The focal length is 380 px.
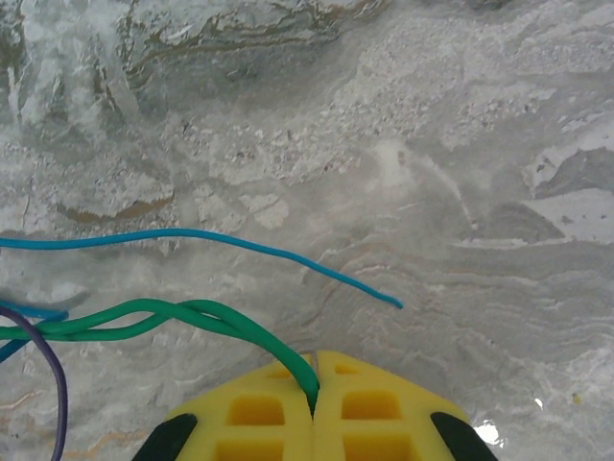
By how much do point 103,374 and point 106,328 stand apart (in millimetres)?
14

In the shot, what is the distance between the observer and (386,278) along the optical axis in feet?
0.407

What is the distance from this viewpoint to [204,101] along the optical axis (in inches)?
5.29

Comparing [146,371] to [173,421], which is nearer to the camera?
[173,421]

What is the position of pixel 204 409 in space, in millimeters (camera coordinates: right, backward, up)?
(-18, -66, -32)

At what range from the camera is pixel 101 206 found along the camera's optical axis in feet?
0.419

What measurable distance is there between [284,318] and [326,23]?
109 mm

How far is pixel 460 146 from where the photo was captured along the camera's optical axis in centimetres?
13.2

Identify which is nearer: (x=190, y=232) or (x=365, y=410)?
(x=365, y=410)

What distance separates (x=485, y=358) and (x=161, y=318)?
0.104 m

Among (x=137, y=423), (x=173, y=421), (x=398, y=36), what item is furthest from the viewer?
(x=398, y=36)

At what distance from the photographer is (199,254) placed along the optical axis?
0.125m

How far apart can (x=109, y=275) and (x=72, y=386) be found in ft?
0.119

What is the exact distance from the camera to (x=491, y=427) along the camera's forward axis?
0.382ft

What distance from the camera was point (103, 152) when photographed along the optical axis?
5.15 inches

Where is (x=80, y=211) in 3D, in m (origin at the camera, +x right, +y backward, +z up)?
(-0.078, -0.127, 0.007)

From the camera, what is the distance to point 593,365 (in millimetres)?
120
